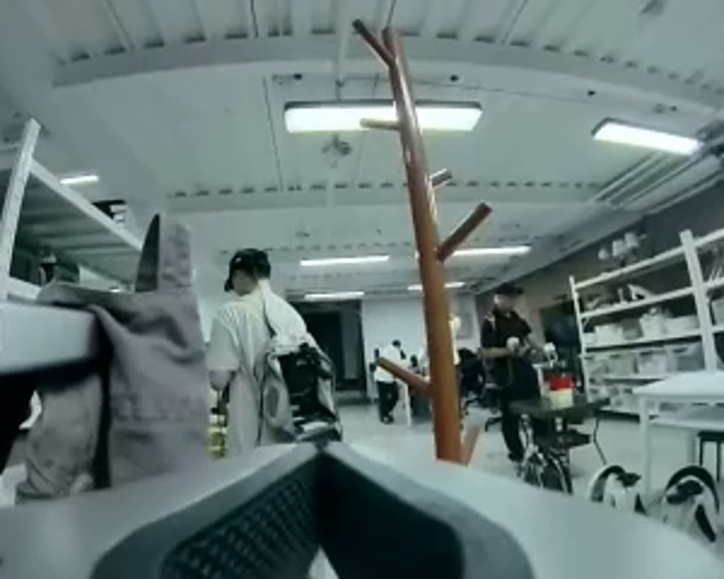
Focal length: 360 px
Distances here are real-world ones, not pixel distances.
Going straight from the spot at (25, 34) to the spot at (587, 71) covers 317 cm.
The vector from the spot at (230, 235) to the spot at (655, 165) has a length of 449 cm.
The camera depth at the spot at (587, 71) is 186 cm.
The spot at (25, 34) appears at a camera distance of 111 cm.
